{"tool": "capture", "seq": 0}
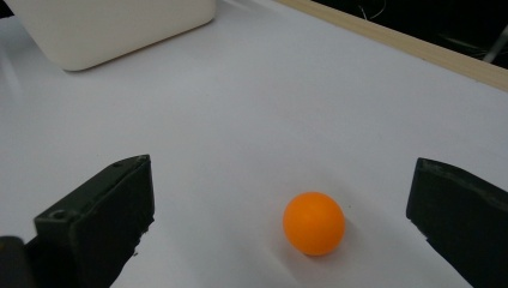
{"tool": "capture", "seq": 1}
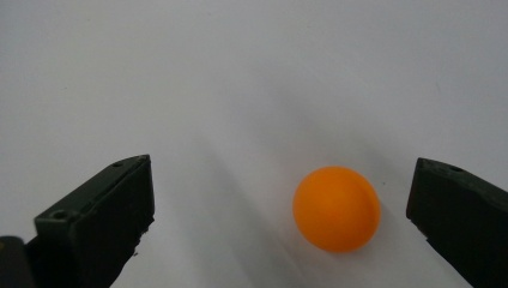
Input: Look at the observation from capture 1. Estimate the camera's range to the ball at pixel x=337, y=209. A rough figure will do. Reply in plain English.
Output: The estimated depth of the ball at pixel x=337, y=209 from the camera is 4in.
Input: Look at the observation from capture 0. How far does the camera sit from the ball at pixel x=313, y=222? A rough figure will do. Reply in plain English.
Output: The z-distance from the camera to the ball at pixel x=313, y=222 is 6in.
